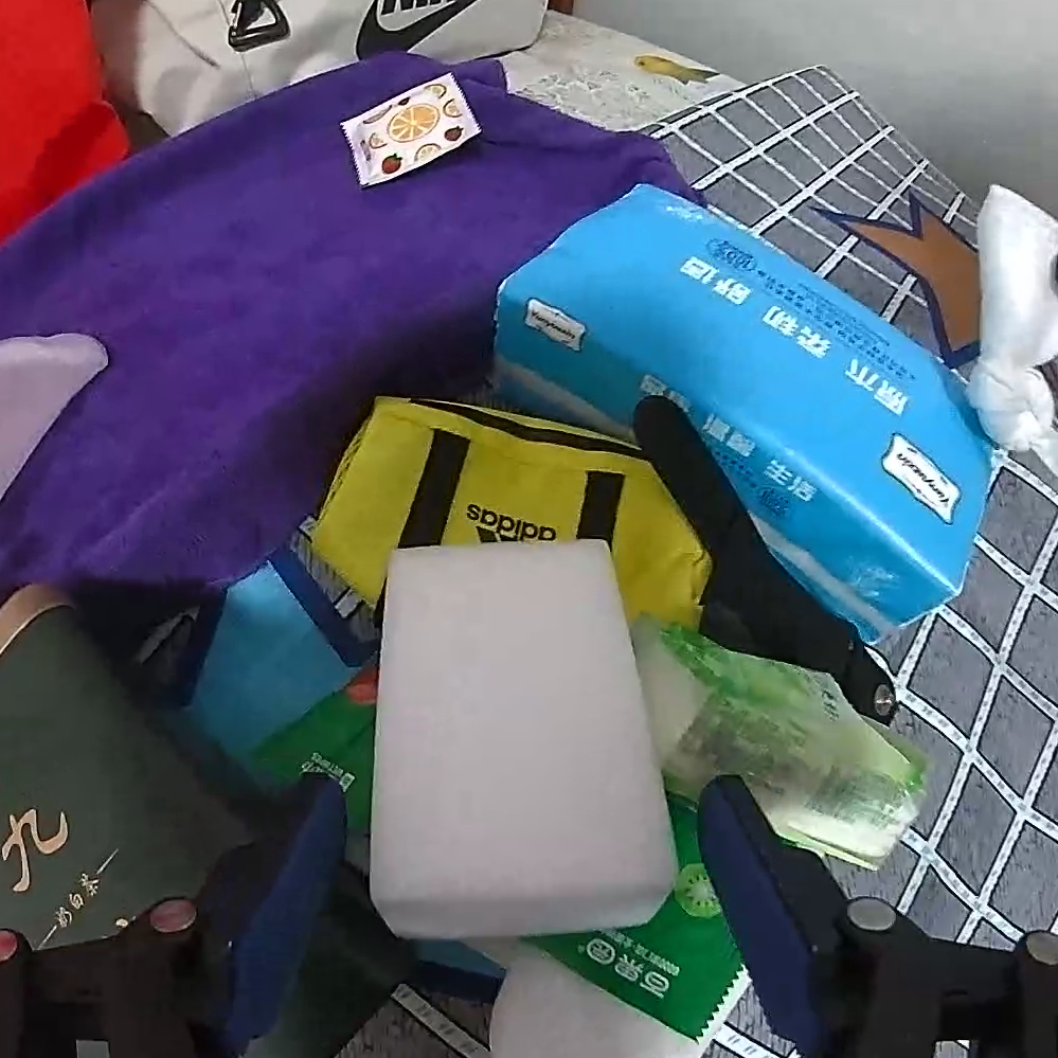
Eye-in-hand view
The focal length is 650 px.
How wide is the white sponge block at (519, 788), for grasping purposes? Answer in centimeters. Round it. Spell it out.
five centimetres
In terms of depth, which comes first from the camera: the white sponge block at (519, 788) or the purple towel?
the white sponge block
How far back from the lens is the blue tissue pack at (854, 448)? Answer in centimeters. Round it. Spell it out.
sixteen centimetres
